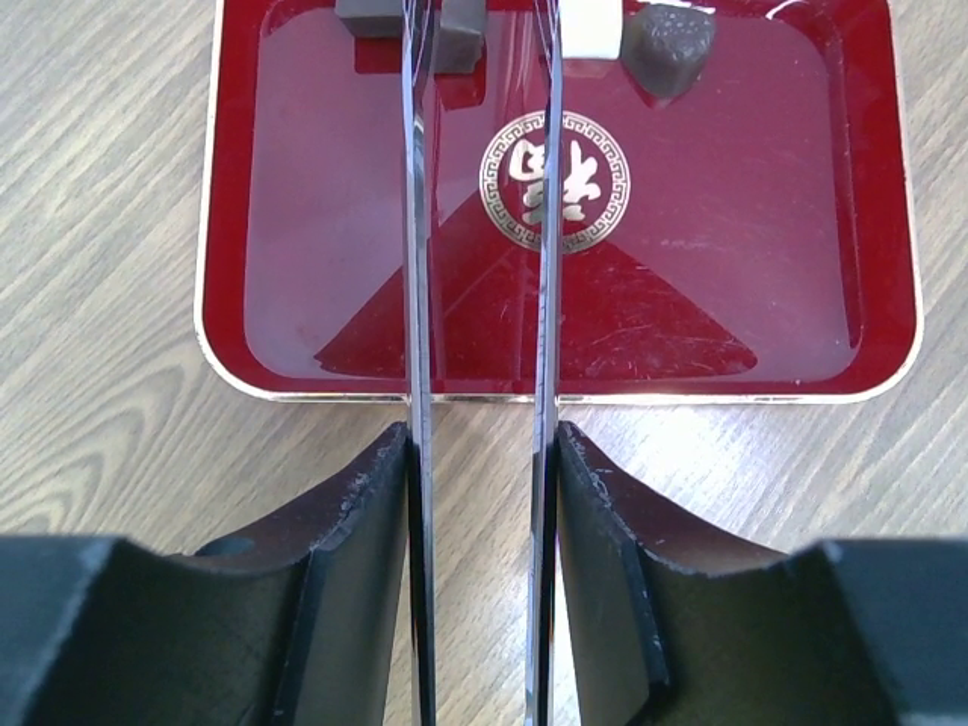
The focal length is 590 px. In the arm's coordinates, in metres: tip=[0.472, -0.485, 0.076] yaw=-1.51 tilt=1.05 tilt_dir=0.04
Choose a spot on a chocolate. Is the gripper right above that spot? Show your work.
Chocolate: pixel (667, 41)
Spot straight below the gripper: (476, 444)
Gap right in the image ≈ 0.069 m
Gap up in the image ≈ 0.139 m
Image right, in the arm's axes = (cos(yaw), sin(yaw)) = (cos(-1.51), sin(-1.51)) = (0.061, -0.998)
Image up, in the arm's axes = (-sin(yaw), cos(yaw)) = (0.998, 0.061)
Move = gap right × image right + gap up × image up = 0.069 × (0.061, -0.998) + 0.139 × (0.998, 0.061) = (0.143, -0.060) m
Goal = tip + move = (0.472, -0.485) + (0.143, -0.060) = (0.615, -0.545) m
Length of the move = √(0.143² + (-0.060)²) = 0.155 m
Lined up (within 0.02 m)? 0.155 ≥ 0.02, so no
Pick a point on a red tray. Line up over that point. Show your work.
Red tray: pixel (741, 265)
Spot straight below the gripper: (476, 444)
Gap right in the image ≈ 0.097 m
Gap up in the image ≈ 0.064 m
Image right, in the arm's axes = (cos(yaw), sin(yaw)) = (cos(-1.51), sin(-1.51)) = (0.061, -0.998)
Image up, in the arm's axes = (-sin(yaw), cos(yaw)) = (0.998, 0.061)
Move = gap right × image right + gap up × image up = 0.097 × (0.061, -0.998) + 0.064 × (0.998, 0.061) = (0.070, -0.093) m
Goal = tip + move = (0.472, -0.485) + (0.070, -0.093) = (0.542, -0.578) m
Length of the move = √(0.070² + (-0.093)²) = 0.116 m
Lined up before the move (within 0.02 m)? 0.116 ≥ 0.02, so no
